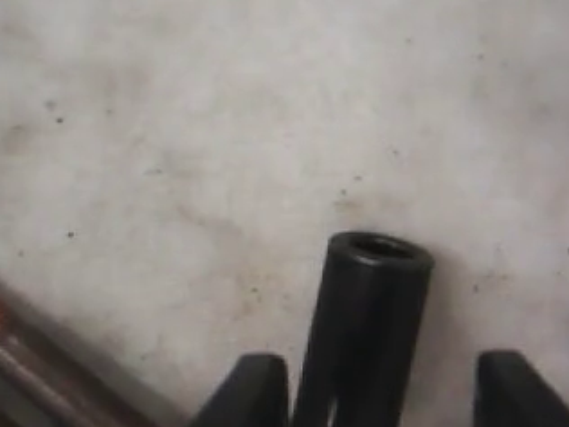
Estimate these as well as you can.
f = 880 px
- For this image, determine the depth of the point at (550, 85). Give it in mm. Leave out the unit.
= 143
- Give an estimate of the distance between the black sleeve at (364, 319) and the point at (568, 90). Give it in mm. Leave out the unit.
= 51
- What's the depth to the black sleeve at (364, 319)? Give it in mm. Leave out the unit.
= 141
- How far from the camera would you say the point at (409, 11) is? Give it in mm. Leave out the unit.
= 146
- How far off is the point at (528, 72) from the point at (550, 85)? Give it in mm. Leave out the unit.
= 4
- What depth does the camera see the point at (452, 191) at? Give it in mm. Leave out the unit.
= 149
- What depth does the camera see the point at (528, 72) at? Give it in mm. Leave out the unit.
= 143
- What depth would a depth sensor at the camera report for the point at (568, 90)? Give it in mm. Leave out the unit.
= 143
